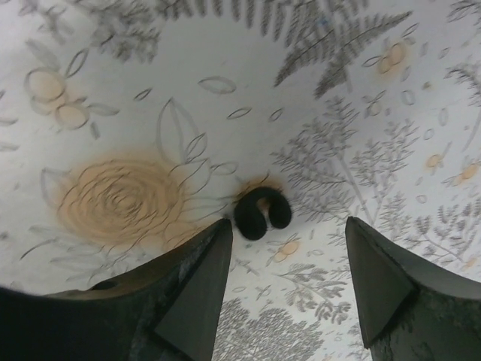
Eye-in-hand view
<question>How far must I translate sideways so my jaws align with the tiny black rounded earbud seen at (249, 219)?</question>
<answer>left by 1.8 cm</answer>
